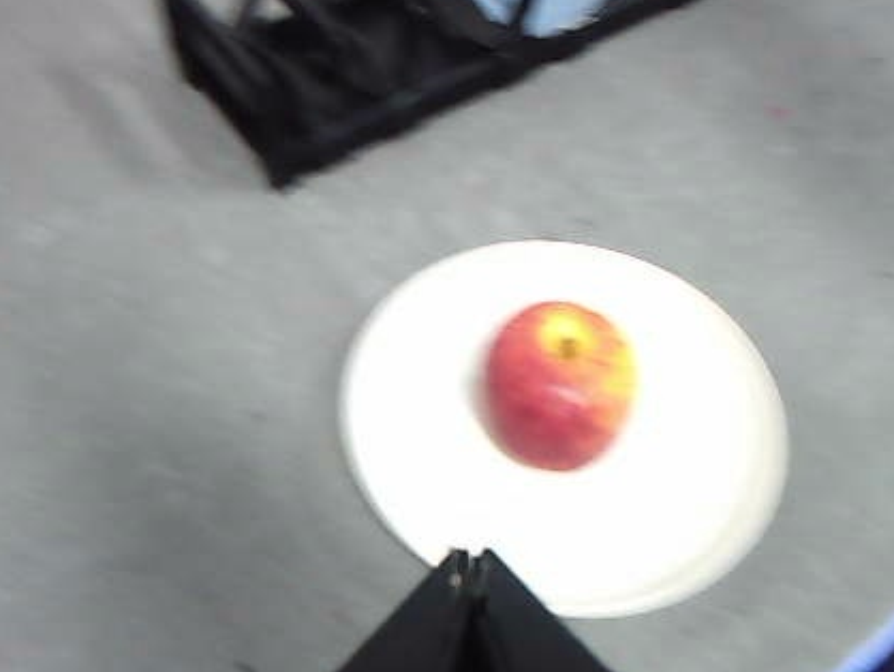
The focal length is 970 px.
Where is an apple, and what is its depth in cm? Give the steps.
Pixel: (563, 367)
Opposite edges: (545, 466), (572, 304)
Span in pixels = √((572 - 545)² + (466 - 304)²) = 164 px
True span ≈ 7.8 cm
Distance from the camera = focal length × true span / span in pixels = 970 × 7.8 / 164 = 46.1 cm
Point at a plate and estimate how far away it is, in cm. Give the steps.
Pixel: (623, 533)
Opposite edges: (353, 343), (775, 502)
Span in pixels = √((775 - 353)² + (502 - 343)²) = 451 px
True span ≈ 21.8 cm
Distance from the camera = focal length × true span / span in pixels = 970 × 21.8 / 451 = 46.9 cm
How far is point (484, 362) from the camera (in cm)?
45.6
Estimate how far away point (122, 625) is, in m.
0.42
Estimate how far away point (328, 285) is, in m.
0.52
